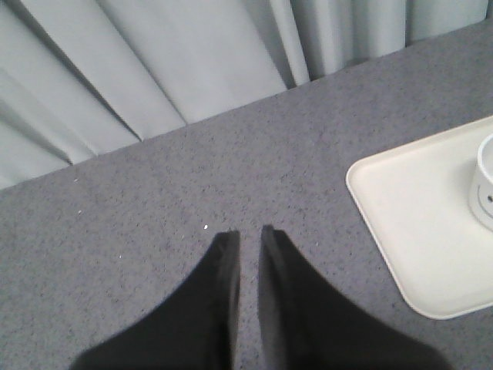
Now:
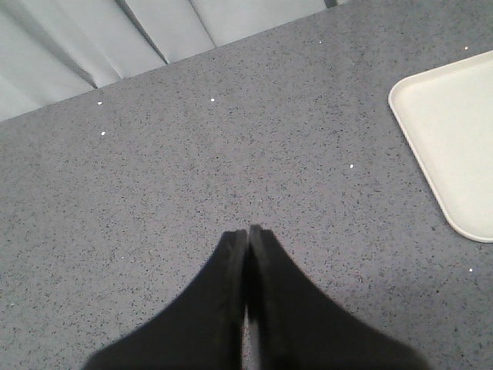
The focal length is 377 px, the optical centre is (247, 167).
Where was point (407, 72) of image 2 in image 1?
[361, 153]
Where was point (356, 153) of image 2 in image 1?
[320, 230]
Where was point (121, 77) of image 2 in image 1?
[96, 154]
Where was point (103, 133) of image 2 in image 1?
[79, 212]
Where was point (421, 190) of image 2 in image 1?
[380, 268]
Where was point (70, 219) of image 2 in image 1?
[46, 304]
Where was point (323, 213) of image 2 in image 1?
hidden
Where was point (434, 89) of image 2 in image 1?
[385, 170]
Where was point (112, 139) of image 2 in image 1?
[88, 218]
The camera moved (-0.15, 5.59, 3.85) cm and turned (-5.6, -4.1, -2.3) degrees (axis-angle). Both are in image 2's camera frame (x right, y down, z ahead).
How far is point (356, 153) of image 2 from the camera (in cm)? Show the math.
In image 1: (320, 230)
Lens distortion: small
Without the rotation = (320, 230) rotated by (5.6, 4.1, 2.3) degrees = (346, 197)
Shift in y = 197 - 153 = 44 px
Pixels from centre = 197 - 167 = 30 px
Depth = (focal length * move down - pixels from centre * move ahead) / shift = (377 * 5.59 - 30 * 3.85) / 44 = (2107.43 - 115.5) / 44 = 1991.93 / 44 = 45.3 cm
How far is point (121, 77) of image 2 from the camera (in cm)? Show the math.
In image 1: (96, 154)
Lens distortion: small
Without the rotation = (96, 154) rotated by (5.6, 4.1, 2.3) degrees = (127, 112)
Shift in y = 112 - 77 = 35 px
Pixels from centre = 112 - 167 = -55 px
Depth = (focal length * move down - pixels from centre * move ahead) / shift = (377 * 5.59 - (-55) * 3.85) / 35 = (2107.43 - (-211.75)) / 35 = 2319.18 / 35 = 66.3 cm
